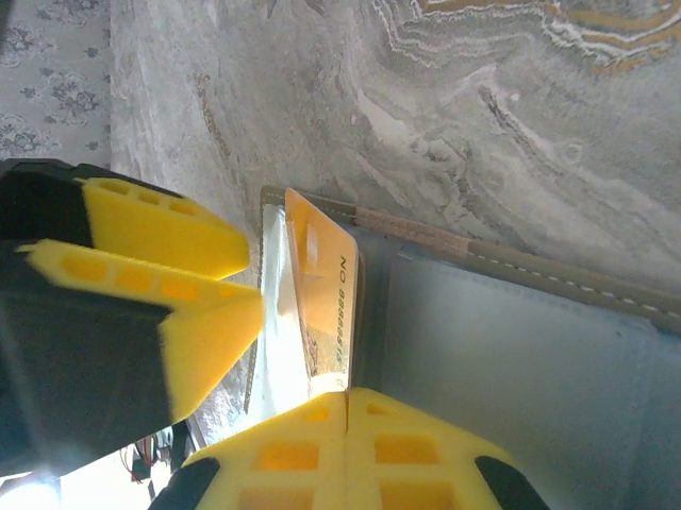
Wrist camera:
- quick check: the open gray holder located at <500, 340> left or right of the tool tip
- The answer is right.
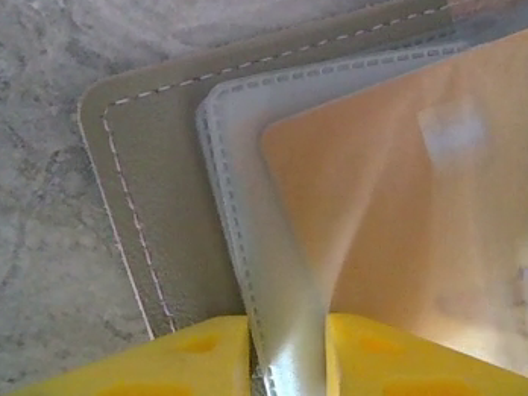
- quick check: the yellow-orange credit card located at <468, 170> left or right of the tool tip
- The answer is right.
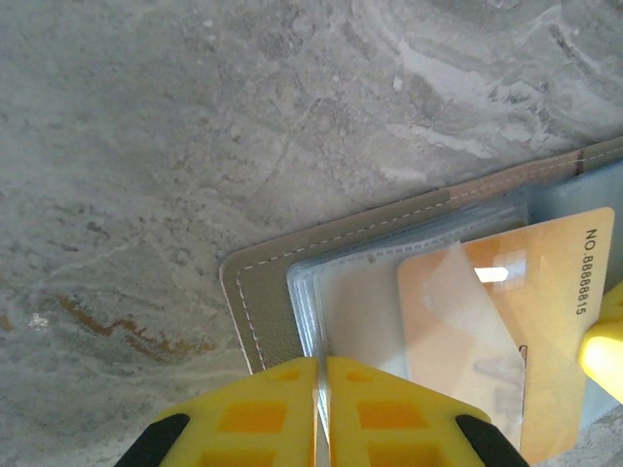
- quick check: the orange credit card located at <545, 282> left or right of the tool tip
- The answer is right.
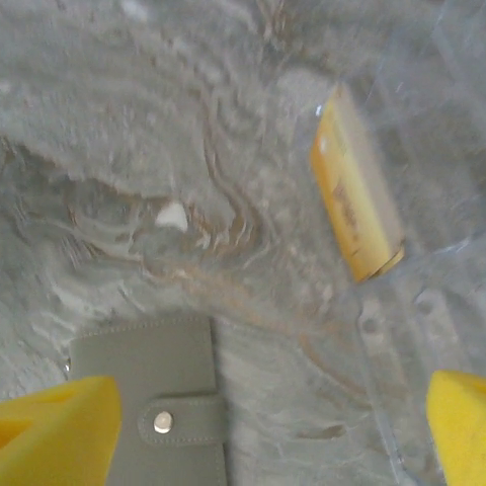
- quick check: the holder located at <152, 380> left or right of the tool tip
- The answer is left.
